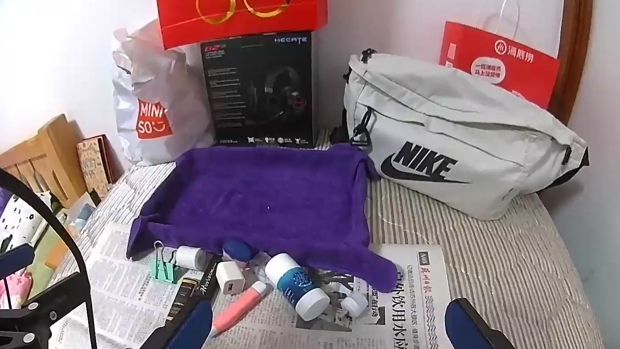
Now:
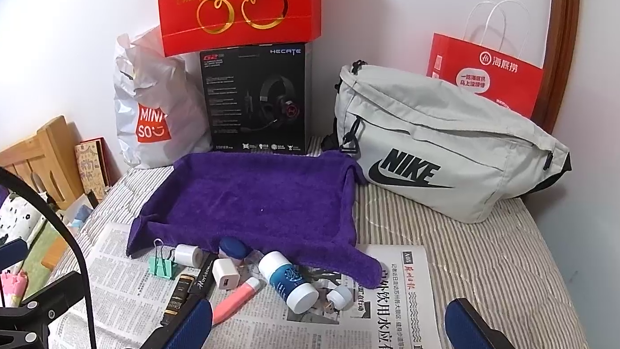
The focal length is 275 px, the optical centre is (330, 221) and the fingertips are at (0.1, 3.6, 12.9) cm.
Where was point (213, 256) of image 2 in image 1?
[217, 258]
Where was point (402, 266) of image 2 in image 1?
[418, 267]
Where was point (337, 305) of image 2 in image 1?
[351, 312]
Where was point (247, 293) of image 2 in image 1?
[253, 298]
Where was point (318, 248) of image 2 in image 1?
[328, 248]
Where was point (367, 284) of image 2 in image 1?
[381, 287]
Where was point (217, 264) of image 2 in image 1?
[220, 267]
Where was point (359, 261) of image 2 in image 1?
[372, 263]
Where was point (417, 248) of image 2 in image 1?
[433, 248]
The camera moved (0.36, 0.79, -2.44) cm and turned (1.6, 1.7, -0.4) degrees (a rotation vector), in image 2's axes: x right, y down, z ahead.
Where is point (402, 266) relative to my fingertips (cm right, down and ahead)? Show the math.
Match in image 1: (418, 267)
Lens distortion: small
Without the rotation = (418, 267) rotated by (-1.6, -1.7, 0.4) degrees = (409, 275)
Disparity in y = 275 − 266 = 9 px, too small to triangulate
Depth by eye ≈ 34.7 cm
Right of the camera ≈ 9.5 cm
Down from the camera ≈ 5.8 cm
Offset = (right, down, depth) − fingertips = (9.5, 5.8, 34.7) − (0.1, 3.6, 12.9) = (9.4, 2.2, 21.8) cm
Between the fingers? no
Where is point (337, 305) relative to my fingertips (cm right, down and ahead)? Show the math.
Match in image 1: (351, 312)
Lens distortion: small
Without the rotation = (351, 312) rotated by (-1.6, -1.7, 0.4) degrees = (342, 321)
Disparity in y = 321 − 305 = 16 px
Pixels from centre = 321 − 221 = 100 px
Depth = (focal length × move down − pixels from centre × move ahead) / disparity = (275 × 0.79 − 100 × (-2.44)) / 16 = (217.25 − (-244)) / 16 = 461.25 / 16 = 28.8 cm
Right of the camera ≈ 0.8 cm
Down from the camera ≈ 9.1 cm
Offset = (right, down, depth) − fingertips = (0.8, 9.1, 28.8) − (0.1, 3.6, 12.9) = (0.7, 5.5, 15.9) cm
Between the fingers? no
